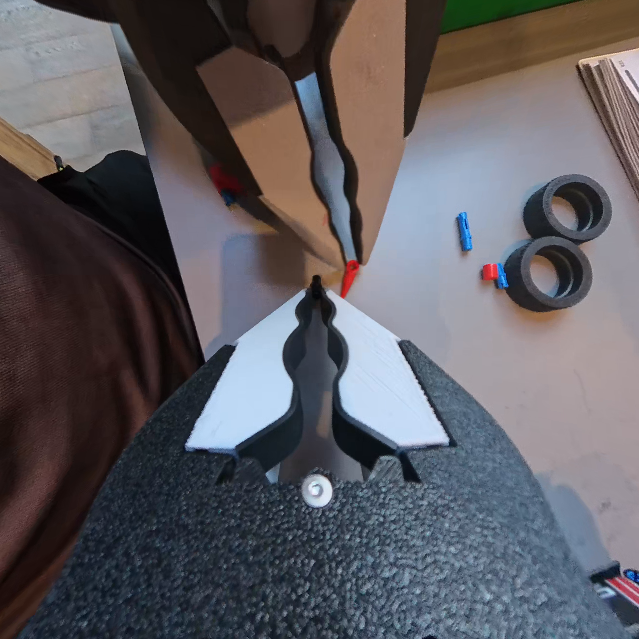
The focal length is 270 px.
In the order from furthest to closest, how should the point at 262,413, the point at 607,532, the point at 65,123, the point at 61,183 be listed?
the point at 65,123 > the point at 61,183 > the point at 607,532 > the point at 262,413

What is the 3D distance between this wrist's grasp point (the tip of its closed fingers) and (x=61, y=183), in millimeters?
302

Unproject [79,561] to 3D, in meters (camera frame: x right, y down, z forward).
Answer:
(-0.041, 0.041, 0.045)

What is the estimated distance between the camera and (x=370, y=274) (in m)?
0.16

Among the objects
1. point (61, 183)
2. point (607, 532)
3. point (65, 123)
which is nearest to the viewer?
point (607, 532)

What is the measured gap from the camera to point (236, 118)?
8.8cm

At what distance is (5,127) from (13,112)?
66.3 centimetres

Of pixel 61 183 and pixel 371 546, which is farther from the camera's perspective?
pixel 61 183

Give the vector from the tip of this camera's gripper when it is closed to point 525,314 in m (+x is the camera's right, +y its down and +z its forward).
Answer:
(0.124, 0.011, 0.008)

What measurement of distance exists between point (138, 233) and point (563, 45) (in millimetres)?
379

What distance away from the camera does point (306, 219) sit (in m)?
0.12

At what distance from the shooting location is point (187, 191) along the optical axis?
163 mm

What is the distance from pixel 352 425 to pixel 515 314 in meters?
0.15

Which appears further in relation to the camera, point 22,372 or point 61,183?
point 61,183

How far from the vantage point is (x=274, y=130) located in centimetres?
9.3

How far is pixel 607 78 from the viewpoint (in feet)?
0.57

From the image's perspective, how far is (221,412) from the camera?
0.233 ft

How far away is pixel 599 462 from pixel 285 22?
0.26m

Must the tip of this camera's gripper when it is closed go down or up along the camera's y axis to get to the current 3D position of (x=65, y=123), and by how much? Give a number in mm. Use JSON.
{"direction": "up", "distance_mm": 643}

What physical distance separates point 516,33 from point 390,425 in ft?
0.93

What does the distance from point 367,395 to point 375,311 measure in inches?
3.47

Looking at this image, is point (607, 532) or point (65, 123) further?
point (65, 123)

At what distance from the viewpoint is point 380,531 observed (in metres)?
0.05

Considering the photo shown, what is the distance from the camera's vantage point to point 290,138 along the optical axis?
96 mm

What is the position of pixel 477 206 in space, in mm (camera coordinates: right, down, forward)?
(100, -72, 170)

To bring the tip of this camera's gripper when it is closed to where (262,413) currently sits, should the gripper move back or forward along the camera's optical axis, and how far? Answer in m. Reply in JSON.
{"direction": "back", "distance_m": 0.082}

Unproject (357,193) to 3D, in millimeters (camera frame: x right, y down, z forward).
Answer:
(16, -53, 113)
